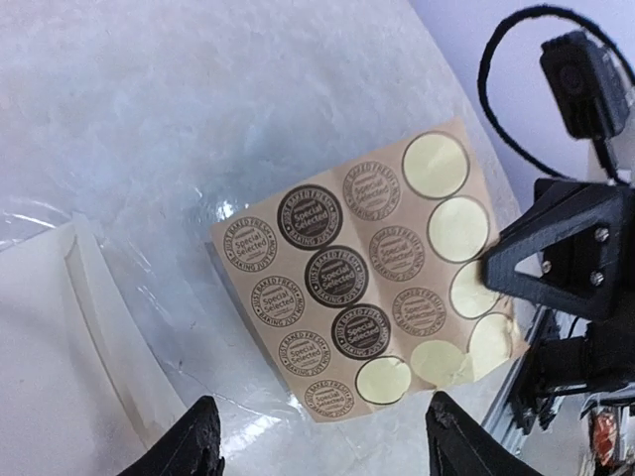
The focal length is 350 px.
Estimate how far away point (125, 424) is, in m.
0.121
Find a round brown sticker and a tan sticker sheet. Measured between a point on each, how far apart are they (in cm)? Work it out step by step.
Round brown sticker: at (371, 190), depth ≈ 13.7 cm
Tan sticker sheet: at (351, 268), depth ≈ 14.3 cm
Offset across the image ≈ 3.2 cm
Depth offset = 14.3 − 13.7 = 0.6 cm
Total distance = √(offset across the image² + depth offset²) = √(3.2² + 0.6²) = 3.3 cm
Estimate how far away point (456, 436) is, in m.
0.070
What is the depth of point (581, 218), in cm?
12.3
